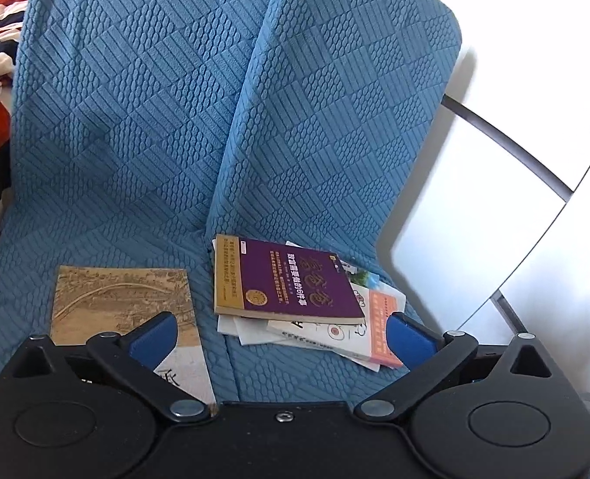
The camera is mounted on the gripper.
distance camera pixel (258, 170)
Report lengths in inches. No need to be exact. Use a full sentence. The depth of pixel (258, 170) is 21 in.
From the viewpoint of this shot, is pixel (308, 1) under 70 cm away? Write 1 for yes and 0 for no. 1
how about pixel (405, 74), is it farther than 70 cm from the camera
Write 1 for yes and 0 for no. 0
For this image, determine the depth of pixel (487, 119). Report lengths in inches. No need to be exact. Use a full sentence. From the lens, pixel (487, 119) is about 22 in away.
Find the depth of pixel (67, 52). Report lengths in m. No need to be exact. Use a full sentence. From where the picture was taken, pixel (67, 52) is about 0.34 m away.
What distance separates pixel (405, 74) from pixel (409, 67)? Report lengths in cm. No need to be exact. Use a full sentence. The distance of pixel (405, 74) from pixel (409, 67) is about 2 cm.
